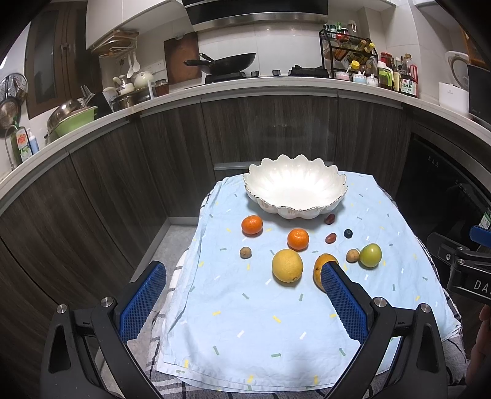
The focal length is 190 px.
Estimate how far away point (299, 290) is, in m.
0.299
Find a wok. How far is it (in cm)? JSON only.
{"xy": [232, 64], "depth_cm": 75.8}
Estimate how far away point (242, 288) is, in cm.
31.7
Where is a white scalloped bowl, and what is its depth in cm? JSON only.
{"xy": [297, 187], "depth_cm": 55.6}
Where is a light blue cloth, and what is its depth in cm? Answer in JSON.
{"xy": [224, 337], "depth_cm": 24.3}
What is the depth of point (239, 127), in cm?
77.1
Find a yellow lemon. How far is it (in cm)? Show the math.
Location: (287, 262)
Edge pixels: (272, 265), (303, 265)
Size in pixels = 303 - 272 = 31 px
True size: about 5.2 cm
Distance = focal length * true size / size in pixels = 190 * 5.2 / 31 = 31.9 cm
